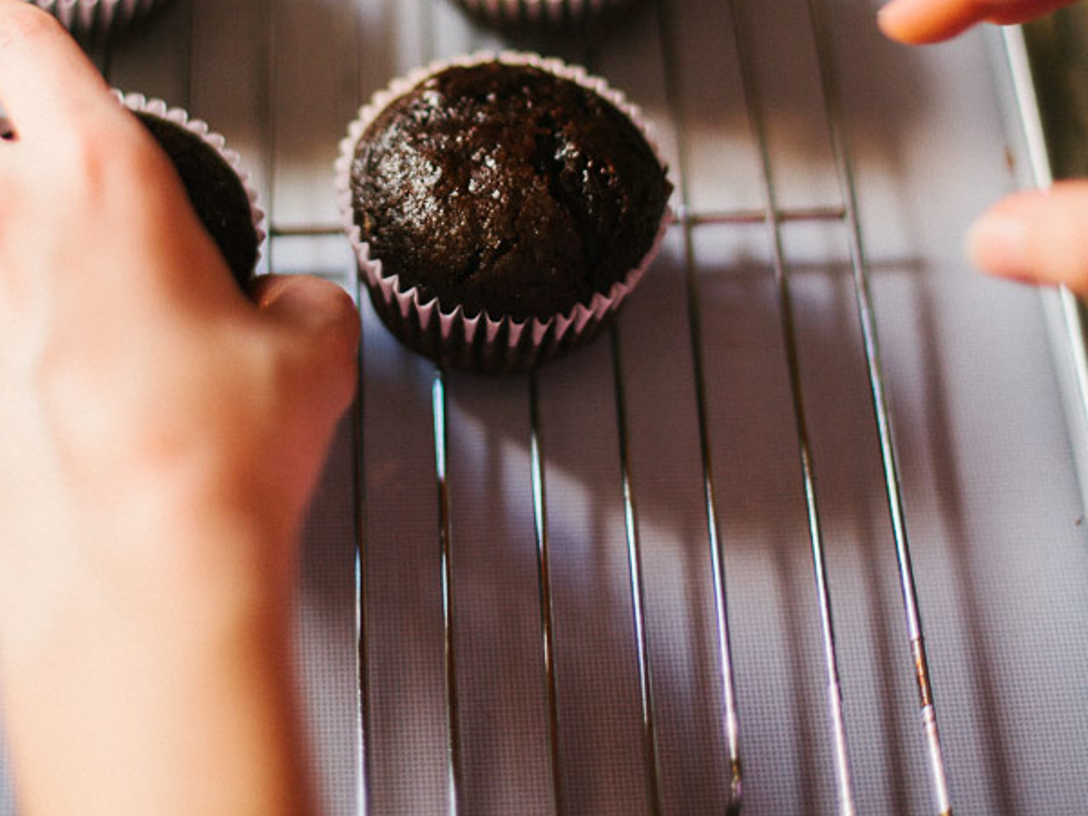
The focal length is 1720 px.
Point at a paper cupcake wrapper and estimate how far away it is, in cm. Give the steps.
Location: (480, 326)
Edges: (477, 55), (487, 370)
Apparent span = √((487 - 477)² + (370 - 55)²) = 315 px
True span ≈ 6.6 cm
Depth = focal length × true span / apparent span = 1720 × 6.6 / 315 = 36.0 cm
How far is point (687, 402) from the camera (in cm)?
38.2
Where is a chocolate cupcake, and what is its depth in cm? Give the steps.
Location: (500, 208)
Edges: (352, 234), (667, 180)
Apparent span = √((667 - 352)² + (234 - 180)²) = 320 px
True span ≈ 6.7 cm
Depth = focal length × true span / apparent span = 1720 × 6.7 / 320 = 36.0 cm
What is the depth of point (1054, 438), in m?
0.38
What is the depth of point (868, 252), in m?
0.40
